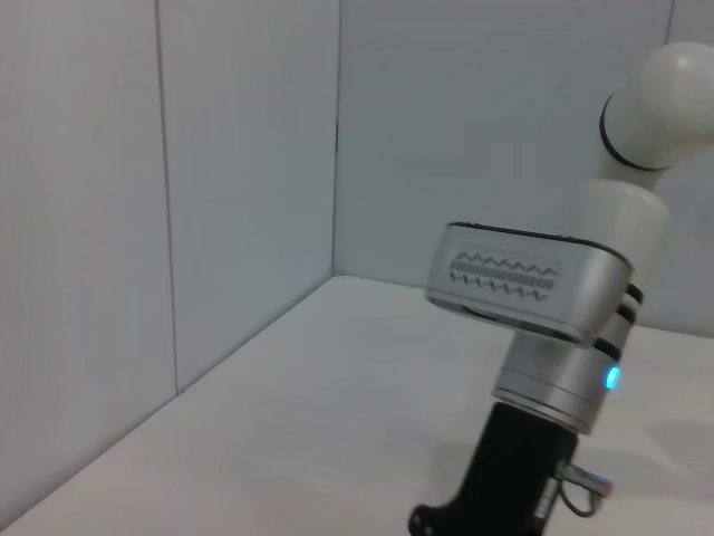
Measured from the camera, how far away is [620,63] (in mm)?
812

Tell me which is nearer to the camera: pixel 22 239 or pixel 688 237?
pixel 22 239

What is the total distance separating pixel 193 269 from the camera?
67.9 centimetres

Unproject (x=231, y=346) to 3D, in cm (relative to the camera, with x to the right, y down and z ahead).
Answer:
(-13.5, 8.7, 77.9)

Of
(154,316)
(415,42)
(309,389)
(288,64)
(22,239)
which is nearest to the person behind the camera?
(22,239)

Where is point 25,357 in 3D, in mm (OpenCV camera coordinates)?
(-235, 63, 497)

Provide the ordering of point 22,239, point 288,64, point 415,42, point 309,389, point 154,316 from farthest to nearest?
point 415,42, point 288,64, point 309,389, point 154,316, point 22,239

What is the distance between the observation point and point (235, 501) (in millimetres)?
540

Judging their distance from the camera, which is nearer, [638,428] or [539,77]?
[638,428]

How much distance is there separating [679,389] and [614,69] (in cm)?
37.8

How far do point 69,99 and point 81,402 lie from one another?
241 mm

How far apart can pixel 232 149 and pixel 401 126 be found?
0.304 meters

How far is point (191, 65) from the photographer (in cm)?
62.0

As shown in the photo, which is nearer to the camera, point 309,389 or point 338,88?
point 309,389

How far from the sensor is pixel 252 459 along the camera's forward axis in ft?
1.943

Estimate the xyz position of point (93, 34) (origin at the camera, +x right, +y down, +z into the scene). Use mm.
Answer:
(-188, -174, 503)

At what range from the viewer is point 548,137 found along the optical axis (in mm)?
869

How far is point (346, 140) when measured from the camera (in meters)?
0.969

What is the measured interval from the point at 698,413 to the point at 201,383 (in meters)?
0.515

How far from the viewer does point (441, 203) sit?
948mm

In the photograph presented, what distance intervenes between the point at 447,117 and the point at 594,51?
192 mm

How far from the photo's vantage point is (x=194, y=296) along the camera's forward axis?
0.689 meters

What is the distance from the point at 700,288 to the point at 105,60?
29.38 inches
